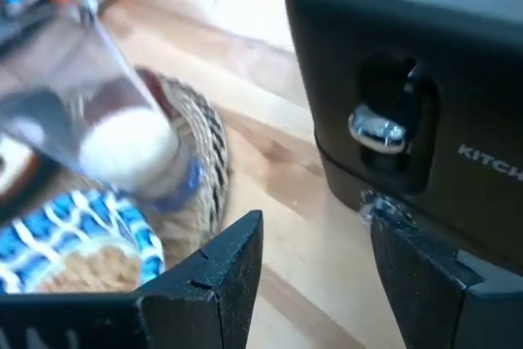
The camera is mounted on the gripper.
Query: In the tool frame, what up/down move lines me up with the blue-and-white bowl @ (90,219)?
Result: Move 67 millimetres down.
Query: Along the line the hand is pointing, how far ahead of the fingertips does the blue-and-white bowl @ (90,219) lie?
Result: Roughly 124 millimetres ahead of the tips.
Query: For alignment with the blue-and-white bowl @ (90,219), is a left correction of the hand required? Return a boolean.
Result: true
